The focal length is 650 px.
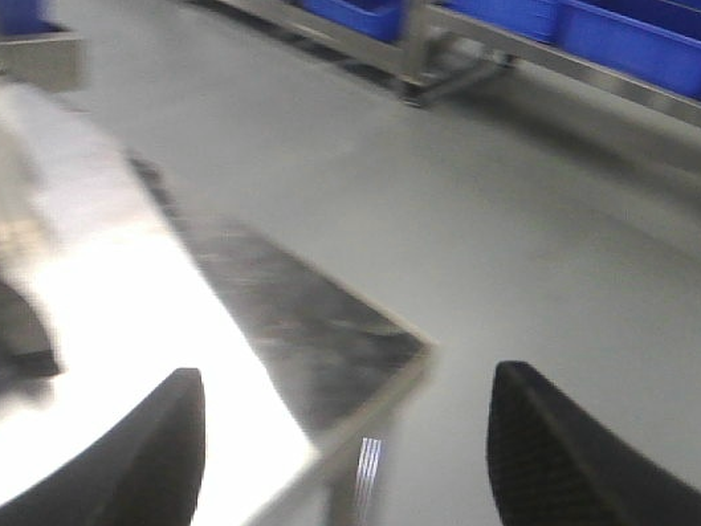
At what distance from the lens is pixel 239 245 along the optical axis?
50.2cm

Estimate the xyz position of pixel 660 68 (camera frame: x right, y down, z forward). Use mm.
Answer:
(929, -585, 1960)

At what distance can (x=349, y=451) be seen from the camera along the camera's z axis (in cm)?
39.3

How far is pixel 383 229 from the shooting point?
6.305 ft

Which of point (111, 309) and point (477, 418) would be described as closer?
point (111, 309)

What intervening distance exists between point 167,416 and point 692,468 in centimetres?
153.6

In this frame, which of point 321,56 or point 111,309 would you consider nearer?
point 111,309

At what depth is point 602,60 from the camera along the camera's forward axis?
207.2cm

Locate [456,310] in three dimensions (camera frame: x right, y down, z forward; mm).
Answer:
(272, 123, 1683)

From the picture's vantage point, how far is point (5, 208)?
50.2 centimetres

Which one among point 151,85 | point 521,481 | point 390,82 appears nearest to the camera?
point 521,481

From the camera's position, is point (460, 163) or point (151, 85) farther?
point (151, 85)

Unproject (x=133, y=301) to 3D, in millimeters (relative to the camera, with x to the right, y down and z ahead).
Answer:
(-146, 26, 442)

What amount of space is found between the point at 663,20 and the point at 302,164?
4.287ft

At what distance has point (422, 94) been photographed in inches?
105.31

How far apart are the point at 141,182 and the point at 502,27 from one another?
1.989 meters

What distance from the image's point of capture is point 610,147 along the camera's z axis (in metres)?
2.517

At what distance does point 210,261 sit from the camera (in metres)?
0.482

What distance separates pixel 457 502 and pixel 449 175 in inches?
48.23

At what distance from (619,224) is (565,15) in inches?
27.38

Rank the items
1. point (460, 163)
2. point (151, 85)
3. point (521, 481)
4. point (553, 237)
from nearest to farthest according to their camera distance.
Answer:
point (521, 481)
point (553, 237)
point (460, 163)
point (151, 85)

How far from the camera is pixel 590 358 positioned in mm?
1601

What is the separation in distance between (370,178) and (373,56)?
2.495 feet
